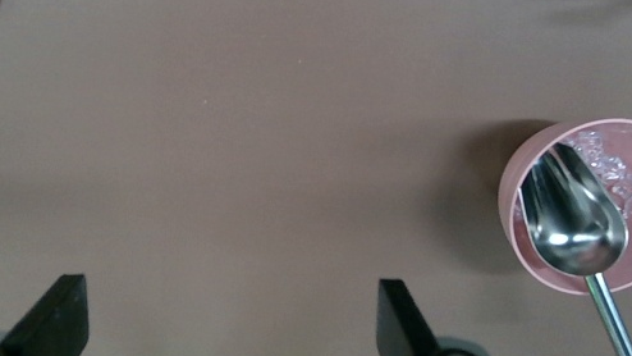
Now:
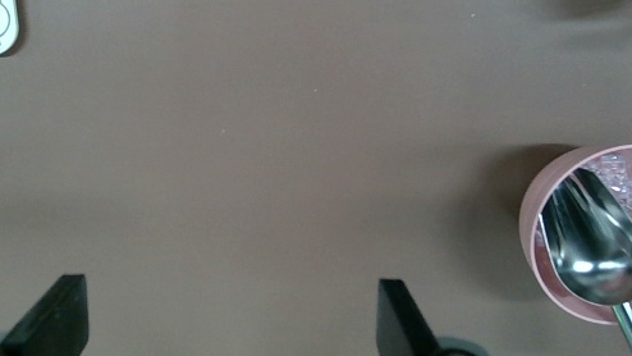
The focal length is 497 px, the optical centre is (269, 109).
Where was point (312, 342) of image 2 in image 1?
[292, 315]
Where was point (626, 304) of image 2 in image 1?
[598, 274]
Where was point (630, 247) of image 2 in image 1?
[604, 220]
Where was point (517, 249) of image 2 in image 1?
[496, 223]
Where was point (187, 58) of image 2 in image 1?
[169, 25]
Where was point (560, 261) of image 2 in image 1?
[538, 234]
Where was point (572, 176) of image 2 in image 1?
[551, 150]
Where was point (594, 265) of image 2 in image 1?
[569, 238]
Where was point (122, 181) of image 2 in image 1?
[99, 151]
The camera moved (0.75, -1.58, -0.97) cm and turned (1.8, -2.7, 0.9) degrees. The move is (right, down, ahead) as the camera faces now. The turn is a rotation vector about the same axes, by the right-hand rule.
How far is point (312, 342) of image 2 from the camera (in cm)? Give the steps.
Match in image 1: (292, 315)
Lens distortion: small
Corrected for the turn = (292, 315) rotated by (-1.8, 2.7, -0.9) degrees = (319, 334)
Parallax in y = 334 - 342 = -8 px, too small to triangulate
Estimated depth ≈ 62.5 cm
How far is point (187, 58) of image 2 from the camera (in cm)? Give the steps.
Match in image 1: (169, 25)
Lens distortion: small
Corrected for the turn = (169, 25) rotated by (-1.8, 2.7, -0.9) degrees = (192, 43)
Parallax in y = 43 - 58 = -15 px
Pixels from centre = 43 - 109 = -66 px
Depth = (focal length × move down - pixels from centre × move ahead) / parallax = (497 × (-1.58) - (-66) × (-0.97)) / (-15) = (-785.26 - 64.02) / (-15) = -849.28 / (-15) = 56.6 cm
